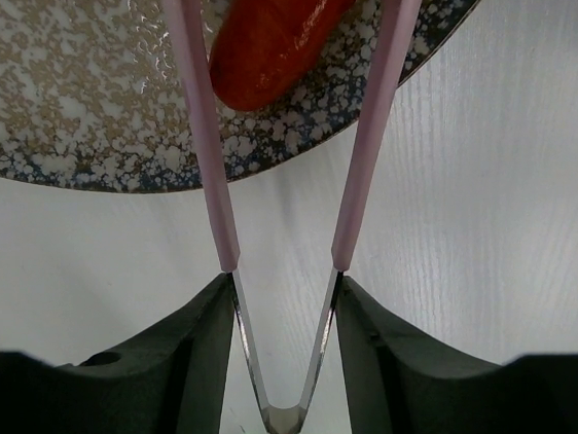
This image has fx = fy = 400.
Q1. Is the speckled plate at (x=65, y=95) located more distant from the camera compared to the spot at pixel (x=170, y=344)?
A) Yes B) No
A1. A)

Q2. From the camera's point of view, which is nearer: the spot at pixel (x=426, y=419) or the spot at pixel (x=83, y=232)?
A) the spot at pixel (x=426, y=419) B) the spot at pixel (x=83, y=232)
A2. A)

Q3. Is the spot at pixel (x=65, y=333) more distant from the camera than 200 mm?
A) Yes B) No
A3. A)

